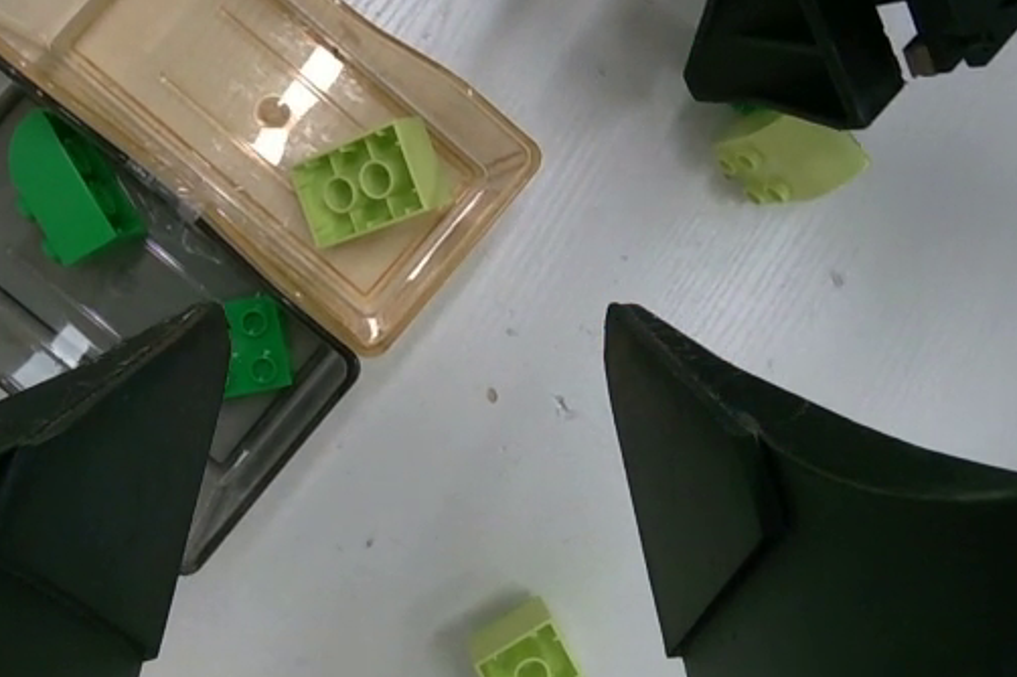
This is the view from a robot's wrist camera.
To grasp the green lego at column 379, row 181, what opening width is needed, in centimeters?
Approximately 3.1 cm
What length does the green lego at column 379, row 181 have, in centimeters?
Approximately 5.1 cm
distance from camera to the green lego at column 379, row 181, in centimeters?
Approximately 27.1 cm
